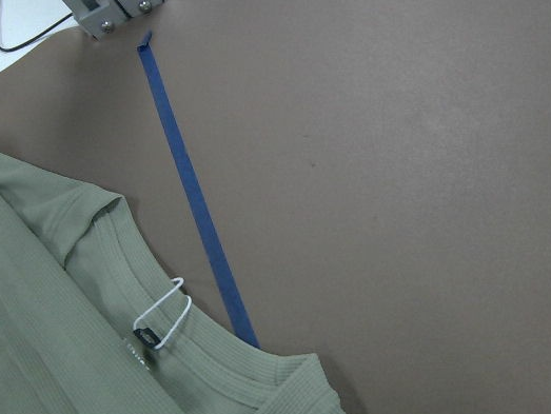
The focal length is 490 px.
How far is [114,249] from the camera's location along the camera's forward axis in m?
0.304

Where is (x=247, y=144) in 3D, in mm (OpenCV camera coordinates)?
(-18, -39, 308)

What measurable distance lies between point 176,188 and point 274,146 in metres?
0.068

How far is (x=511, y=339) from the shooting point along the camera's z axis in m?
0.220

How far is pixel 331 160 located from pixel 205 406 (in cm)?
14.9

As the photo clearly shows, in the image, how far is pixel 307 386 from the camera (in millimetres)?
238

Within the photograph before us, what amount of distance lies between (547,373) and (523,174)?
3.85 inches

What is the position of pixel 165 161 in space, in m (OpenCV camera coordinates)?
(-0.072, -0.030, 0.322)

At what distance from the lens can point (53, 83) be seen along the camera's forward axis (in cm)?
38.3

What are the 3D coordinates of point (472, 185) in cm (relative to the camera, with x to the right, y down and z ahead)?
(10.4, -1.1, 25.4)

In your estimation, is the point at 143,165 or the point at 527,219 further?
the point at 143,165

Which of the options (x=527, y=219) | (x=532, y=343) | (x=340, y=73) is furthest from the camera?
(x=340, y=73)

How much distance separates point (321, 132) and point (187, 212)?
3.79 inches

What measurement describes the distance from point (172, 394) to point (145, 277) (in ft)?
0.222

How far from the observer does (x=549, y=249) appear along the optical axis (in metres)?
0.229

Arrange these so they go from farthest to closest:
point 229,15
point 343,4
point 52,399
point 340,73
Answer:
point 229,15, point 343,4, point 340,73, point 52,399

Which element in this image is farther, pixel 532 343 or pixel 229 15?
pixel 229 15

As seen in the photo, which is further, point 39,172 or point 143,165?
point 39,172

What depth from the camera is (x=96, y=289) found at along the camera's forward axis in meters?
0.296

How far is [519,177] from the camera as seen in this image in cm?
24.8

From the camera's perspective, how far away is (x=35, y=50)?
0.405 meters

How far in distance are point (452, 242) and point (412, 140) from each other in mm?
64

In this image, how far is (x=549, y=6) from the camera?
28.1cm
